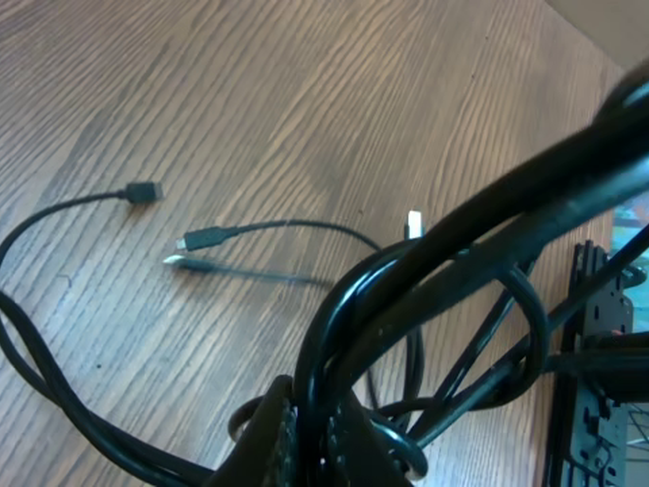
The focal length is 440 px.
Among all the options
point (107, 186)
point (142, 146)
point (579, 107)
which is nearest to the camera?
point (107, 186)

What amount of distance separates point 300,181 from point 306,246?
0.201 feet

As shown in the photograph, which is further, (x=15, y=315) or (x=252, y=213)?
(x=252, y=213)

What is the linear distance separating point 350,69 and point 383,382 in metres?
0.317

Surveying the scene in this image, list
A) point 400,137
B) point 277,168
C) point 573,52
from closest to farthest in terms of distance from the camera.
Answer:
point 277,168 < point 400,137 < point 573,52

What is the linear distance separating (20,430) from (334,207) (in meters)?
0.278

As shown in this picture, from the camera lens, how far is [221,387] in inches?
12.20

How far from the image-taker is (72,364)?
0.906 feet

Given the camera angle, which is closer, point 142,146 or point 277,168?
point 142,146

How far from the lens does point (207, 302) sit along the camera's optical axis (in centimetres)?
32.5

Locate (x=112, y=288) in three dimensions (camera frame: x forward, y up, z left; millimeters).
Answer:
(301, -31, 146)

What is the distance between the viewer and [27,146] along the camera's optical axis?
12.06 inches

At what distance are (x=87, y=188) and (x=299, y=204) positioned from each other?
0.544 ft

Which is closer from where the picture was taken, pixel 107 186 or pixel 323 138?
pixel 107 186

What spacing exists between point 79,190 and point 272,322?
171 millimetres

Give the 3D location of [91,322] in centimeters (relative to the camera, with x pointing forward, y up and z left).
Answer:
(28.8, -5.3, 15.5)

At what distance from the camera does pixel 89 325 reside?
287 millimetres

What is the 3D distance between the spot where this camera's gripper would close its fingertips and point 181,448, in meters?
0.236

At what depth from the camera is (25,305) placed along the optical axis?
27.5 centimetres

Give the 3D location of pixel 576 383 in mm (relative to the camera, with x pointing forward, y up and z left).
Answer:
(420, -134, -241)

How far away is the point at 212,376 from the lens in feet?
1.017

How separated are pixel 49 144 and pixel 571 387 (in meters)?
0.496

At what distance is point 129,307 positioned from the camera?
301mm

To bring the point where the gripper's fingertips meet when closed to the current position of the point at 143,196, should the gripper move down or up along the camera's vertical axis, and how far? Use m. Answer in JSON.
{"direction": "up", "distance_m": 0.069}

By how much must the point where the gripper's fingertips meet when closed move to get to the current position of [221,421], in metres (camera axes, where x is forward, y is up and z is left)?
(0.208, -0.089, 0.070)

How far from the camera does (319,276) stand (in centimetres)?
37.2

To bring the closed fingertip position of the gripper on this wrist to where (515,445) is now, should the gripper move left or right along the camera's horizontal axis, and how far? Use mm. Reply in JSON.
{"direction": "right", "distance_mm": 177}
